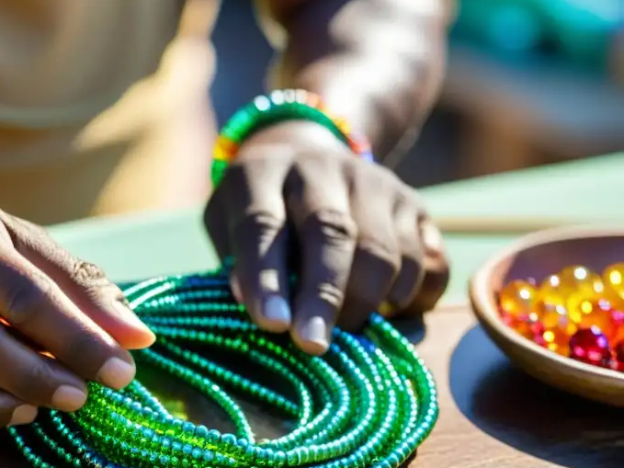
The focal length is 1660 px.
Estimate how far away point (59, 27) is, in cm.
88.8
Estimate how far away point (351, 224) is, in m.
0.683
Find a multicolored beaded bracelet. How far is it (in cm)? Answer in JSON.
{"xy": [276, 114], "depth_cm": 78.9}
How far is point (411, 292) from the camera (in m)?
0.700
